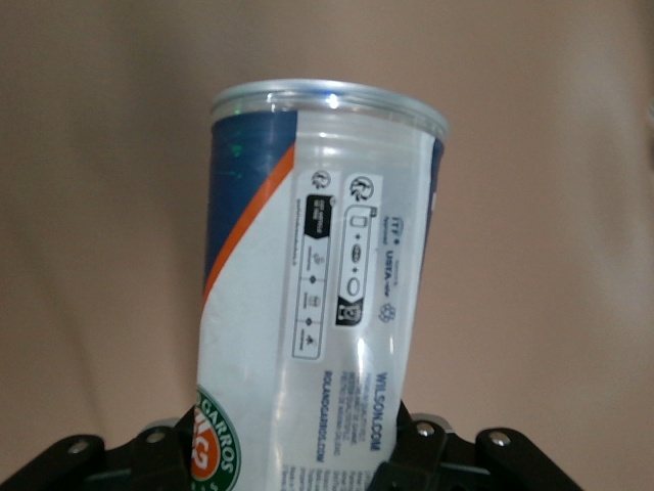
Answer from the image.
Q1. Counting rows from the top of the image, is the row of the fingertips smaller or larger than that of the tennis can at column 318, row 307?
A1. larger

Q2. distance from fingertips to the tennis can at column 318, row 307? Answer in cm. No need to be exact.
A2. 8

